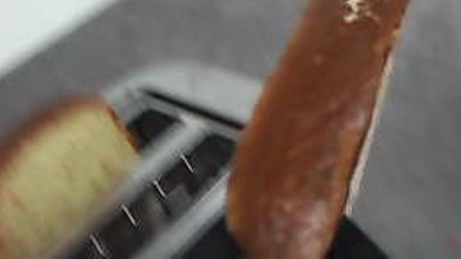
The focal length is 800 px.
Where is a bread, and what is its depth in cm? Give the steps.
Location: (44, 184)
Opposite edges: (9, 136), (80, 227)
Size in the image = √((80 - 9)² + (227 - 136)²) = 115 px
True size ≈ 6.4 cm
Distance from the camera = focal length × true size / size in the image = 800 × 6.4 / 115 = 44.5 cm
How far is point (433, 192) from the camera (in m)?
0.68
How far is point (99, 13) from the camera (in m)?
0.99
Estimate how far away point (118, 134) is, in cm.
47.5
